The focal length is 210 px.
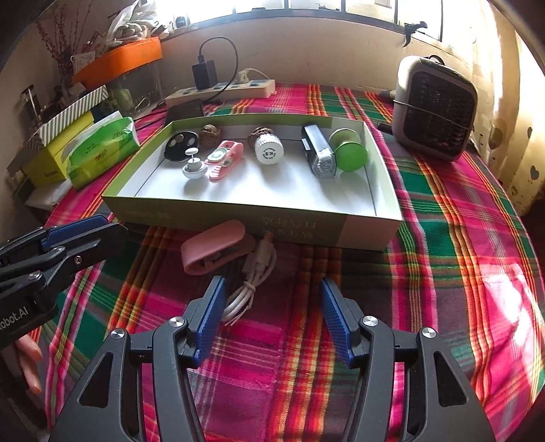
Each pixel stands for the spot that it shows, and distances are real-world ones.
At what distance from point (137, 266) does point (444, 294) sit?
0.240 m

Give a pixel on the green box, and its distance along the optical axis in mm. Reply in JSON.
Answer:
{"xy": [307, 230], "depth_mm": 131}

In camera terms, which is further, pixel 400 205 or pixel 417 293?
pixel 400 205

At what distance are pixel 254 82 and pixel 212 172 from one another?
0.302 metres

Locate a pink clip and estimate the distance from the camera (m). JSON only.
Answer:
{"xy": [213, 247], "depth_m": 0.123}

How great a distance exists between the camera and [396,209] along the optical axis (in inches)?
4.57

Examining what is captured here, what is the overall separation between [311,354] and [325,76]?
0.580m

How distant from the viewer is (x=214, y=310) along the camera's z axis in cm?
9.2

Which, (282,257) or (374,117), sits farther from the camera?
(374,117)

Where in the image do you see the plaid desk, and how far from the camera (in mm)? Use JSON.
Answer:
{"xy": [443, 272], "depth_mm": 120}

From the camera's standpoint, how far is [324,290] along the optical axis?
10.6cm

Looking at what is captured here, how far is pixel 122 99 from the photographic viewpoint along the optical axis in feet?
1.184

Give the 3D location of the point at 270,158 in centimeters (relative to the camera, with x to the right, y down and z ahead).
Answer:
(0.0, -6.9, 19.8)

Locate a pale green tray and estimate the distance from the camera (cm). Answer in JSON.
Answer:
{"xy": [239, 215], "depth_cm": 13.1}

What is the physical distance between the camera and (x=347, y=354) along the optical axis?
0.214ft

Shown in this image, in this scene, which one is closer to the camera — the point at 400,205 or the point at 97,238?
the point at 97,238

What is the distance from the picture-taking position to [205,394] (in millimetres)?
87

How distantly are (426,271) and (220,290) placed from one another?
0.475 ft

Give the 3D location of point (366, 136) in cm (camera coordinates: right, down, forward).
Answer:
(10.0, -9.7, 18.9)

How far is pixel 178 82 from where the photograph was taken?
1.544 ft

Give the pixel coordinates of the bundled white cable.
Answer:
[254,277]

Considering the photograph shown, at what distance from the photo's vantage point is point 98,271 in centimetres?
14.0
